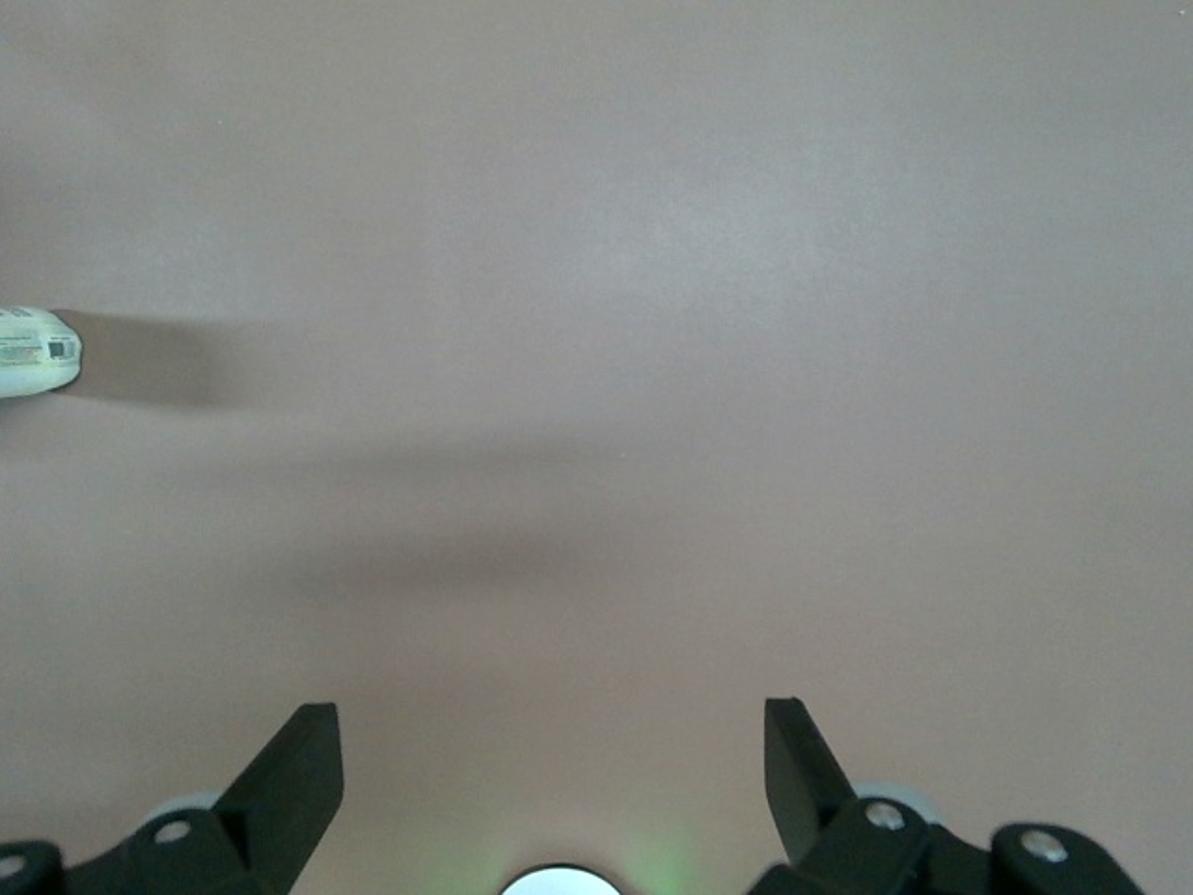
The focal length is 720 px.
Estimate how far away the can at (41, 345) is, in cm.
59.7
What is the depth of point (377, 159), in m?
0.605
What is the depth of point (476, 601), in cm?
67.4
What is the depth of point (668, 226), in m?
0.612
